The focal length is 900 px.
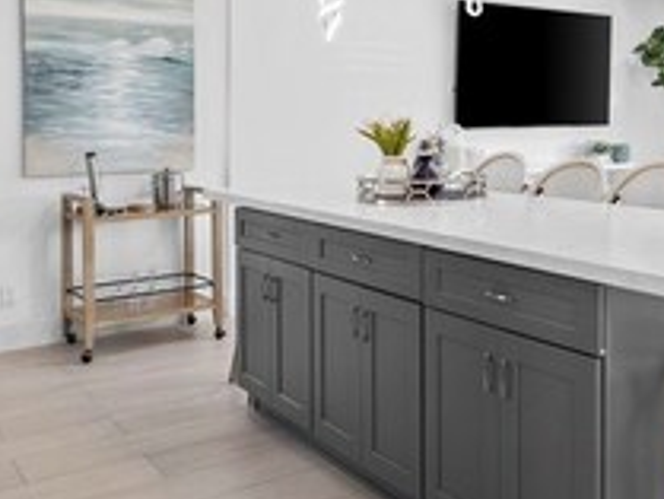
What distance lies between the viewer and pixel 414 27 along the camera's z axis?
6.44 m

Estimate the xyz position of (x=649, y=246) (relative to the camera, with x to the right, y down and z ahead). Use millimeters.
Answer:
(812, -5, 2207)

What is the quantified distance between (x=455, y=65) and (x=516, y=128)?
0.88m

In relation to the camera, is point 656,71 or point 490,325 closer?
point 490,325

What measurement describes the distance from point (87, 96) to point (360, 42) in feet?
6.17

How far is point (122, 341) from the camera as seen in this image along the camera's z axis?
536cm

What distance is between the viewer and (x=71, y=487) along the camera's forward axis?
339 cm

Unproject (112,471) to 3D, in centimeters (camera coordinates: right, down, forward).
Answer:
(-73, 76, 350)

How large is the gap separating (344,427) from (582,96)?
5056mm

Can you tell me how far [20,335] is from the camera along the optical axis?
530 centimetres

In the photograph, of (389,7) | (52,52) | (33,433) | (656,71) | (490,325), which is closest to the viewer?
(490,325)

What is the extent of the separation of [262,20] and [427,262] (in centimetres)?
353

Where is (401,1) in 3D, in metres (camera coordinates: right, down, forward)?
(0.52, -1.79, 6.35)

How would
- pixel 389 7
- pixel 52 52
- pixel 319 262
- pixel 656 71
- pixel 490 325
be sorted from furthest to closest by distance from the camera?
pixel 656 71 > pixel 389 7 > pixel 52 52 > pixel 319 262 > pixel 490 325

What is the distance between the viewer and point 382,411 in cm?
293

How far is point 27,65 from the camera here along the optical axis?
5.11m

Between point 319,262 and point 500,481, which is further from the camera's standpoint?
point 319,262

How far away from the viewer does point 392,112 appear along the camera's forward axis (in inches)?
252

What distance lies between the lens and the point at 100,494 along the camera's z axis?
3.31m

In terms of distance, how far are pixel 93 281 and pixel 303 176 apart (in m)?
1.59

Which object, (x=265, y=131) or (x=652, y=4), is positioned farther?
(x=652, y=4)

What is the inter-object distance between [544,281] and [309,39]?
161 inches

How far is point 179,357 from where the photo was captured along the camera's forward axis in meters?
4.98
